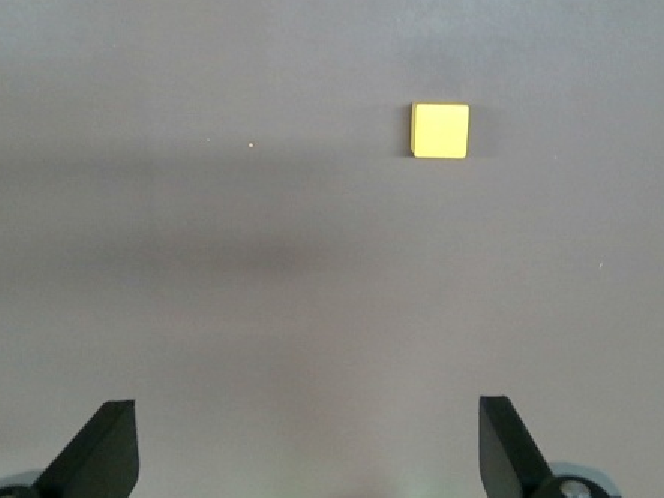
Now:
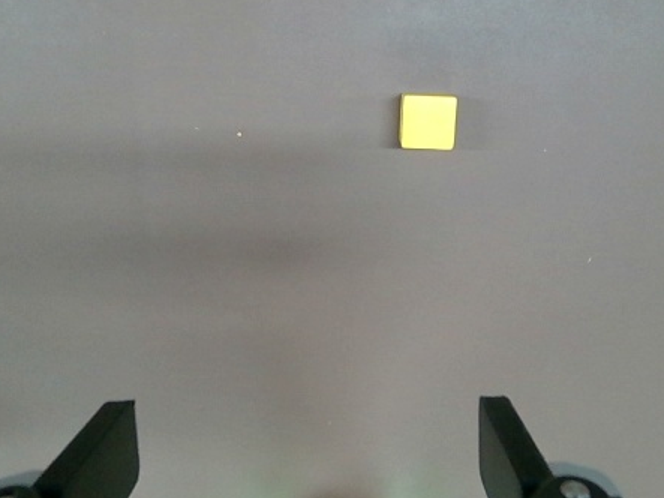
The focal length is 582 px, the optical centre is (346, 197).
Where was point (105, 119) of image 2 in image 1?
[116, 131]
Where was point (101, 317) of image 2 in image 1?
[112, 329]
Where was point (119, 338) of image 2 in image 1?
[130, 350]
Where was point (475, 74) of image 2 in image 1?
[485, 82]
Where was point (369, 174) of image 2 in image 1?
[381, 183]
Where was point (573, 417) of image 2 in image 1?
[585, 422]
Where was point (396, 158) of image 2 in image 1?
[408, 166]
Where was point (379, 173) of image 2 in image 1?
[391, 181]
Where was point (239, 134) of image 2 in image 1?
[250, 144]
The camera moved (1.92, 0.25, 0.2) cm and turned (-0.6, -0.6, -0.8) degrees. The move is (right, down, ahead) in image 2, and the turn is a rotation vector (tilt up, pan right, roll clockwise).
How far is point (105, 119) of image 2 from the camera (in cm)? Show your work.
Match in image 1: (116, 131)
Lens distortion: small
Without the rotation = (116, 131) rotated by (0.6, 0.6, 0.8) degrees = (124, 122)
Disparity in x = 124 - 105 = 19 px
Pixels from centre = 124 - 346 = -222 px
Depth = (focal length × move right - pixels from centre × move ahead) / disparity = (582 × 1.92 - (-222) × 0.2) / 19 = (1117.44 - (-44.4)) / 19 = 1161.84 / 19 = 61.1 cm
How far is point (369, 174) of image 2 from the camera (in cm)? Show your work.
Match in image 1: (381, 183)
Lens distortion: small
Without the rotation = (381, 183) rotated by (0.6, 0.6, 0.8) degrees = (387, 177)
Disparity in x = 387 - 369 = 18 px
Pixels from centre = 387 - 346 = 41 px
Depth = (focal length × move right - pixels from centre × move ahead) / disparity = (582 × 1.92 - 41 × 0.2) / 18 = (1117.44 - 8.2) / 18 = 1109.24 / 18 = 61.6 cm
